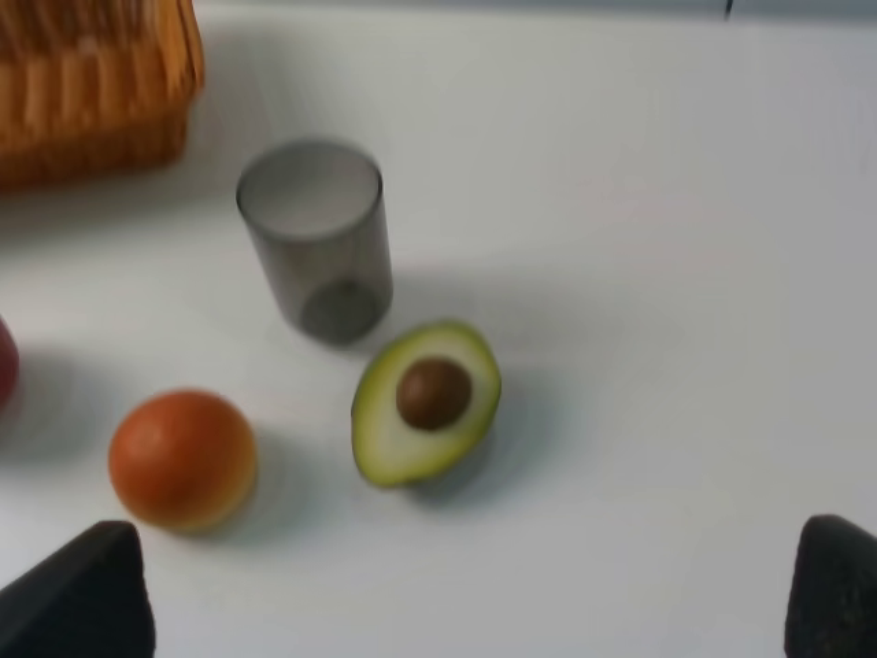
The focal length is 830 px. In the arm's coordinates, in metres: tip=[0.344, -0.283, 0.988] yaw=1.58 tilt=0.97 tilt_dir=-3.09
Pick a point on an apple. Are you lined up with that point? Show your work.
Apple: pixel (7, 362)
Where the gripper would land if lowered vertically: below the image
Gap right in the image ≈ -0.222 m
Gap up in the image ≈ 0.177 m
Image right, in the arm's axes = (cos(yaw), sin(yaw)) = (cos(1.58), sin(1.58)) = (-0.009, 1.000)
Image up, in the arm's axes = (-sin(yaw), cos(yaw)) = (-1.000, -0.009)
Move = gap right × image right + gap up × image up = -0.222 × (-0.009, 1.000) + 0.177 × (-1.000, -0.009) = (-0.175, -0.224) m
New position = tip + move = (0.344, -0.283) + (-0.175, -0.224) = (0.169, -0.507) m
Distance to move = √((-0.175)² + (-0.224)²) = 0.284 m
Lined up (within 0.02 m)? 0.284 ≥ 0.02, so no
